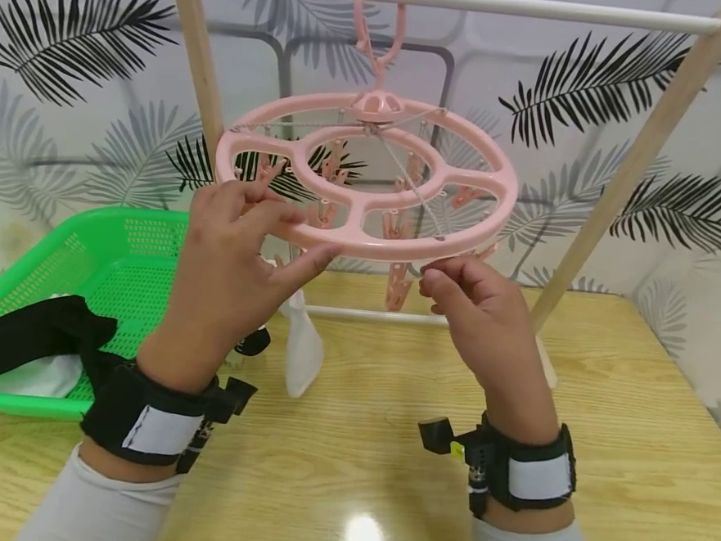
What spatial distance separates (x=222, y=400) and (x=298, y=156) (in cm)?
25.5

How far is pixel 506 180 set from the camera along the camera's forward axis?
0.407m

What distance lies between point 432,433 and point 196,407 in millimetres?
194

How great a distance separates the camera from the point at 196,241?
0.917 feet

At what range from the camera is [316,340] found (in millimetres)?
468

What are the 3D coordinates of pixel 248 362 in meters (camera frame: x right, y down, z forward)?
(-0.149, 0.136, 0.559)

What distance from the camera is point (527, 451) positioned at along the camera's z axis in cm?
29.9

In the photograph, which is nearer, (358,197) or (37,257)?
(358,197)

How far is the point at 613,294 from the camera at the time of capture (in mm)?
741

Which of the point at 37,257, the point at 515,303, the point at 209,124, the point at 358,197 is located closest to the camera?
the point at 515,303

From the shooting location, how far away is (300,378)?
1.489 ft

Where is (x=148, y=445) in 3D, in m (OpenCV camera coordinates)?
(-0.130, 0.118, 0.256)

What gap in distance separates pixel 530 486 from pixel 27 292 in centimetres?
61.9

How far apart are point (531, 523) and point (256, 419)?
314 mm

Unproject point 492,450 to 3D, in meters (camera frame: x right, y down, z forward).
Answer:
(0.099, 0.149, 0.314)

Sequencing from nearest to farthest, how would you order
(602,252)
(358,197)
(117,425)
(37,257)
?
1. (117,425)
2. (358,197)
3. (37,257)
4. (602,252)

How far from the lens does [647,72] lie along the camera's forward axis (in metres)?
0.472

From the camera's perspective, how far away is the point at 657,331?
0.668m

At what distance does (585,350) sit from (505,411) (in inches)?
15.65

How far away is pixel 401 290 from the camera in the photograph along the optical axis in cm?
38.6

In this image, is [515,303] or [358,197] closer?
[515,303]

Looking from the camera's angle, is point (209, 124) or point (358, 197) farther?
point (209, 124)

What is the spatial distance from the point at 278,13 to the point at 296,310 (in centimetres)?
35.0
